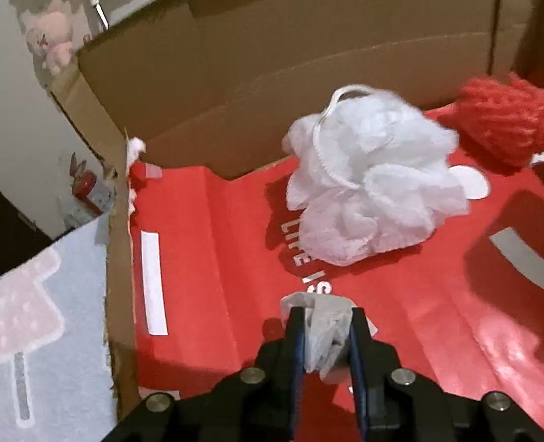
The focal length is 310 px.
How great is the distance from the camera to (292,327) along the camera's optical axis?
0.335ft

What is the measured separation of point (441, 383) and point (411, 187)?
0.094 meters

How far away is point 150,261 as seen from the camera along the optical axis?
0.506ft

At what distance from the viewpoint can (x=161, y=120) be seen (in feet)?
0.580

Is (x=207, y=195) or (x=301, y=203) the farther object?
(x=207, y=195)

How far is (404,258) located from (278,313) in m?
0.075

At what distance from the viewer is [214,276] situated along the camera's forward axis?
0.526 ft

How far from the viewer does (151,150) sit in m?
0.190

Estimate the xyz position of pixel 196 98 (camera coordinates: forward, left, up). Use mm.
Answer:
(174, 47, 73)

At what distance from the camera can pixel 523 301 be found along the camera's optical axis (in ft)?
0.402

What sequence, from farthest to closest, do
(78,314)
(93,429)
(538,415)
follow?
1. (78,314)
2. (93,429)
3. (538,415)

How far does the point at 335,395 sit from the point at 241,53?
0.612 ft

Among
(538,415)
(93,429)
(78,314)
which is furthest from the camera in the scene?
(78,314)

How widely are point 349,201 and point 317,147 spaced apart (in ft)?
0.095

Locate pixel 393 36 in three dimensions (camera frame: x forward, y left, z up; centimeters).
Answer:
(16.8, -7.4, 12.3)

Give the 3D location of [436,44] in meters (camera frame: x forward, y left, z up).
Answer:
(0.174, -0.110, 0.130)

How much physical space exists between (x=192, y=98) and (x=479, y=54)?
8.53 inches

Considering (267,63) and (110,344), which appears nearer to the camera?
(110,344)

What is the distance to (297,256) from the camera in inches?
7.07

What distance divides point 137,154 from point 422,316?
172 millimetres

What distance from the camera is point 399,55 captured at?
7.08 inches

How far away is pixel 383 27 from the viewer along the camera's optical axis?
0.532ft

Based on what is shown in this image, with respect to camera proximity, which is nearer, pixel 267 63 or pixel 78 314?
pixel 267 63
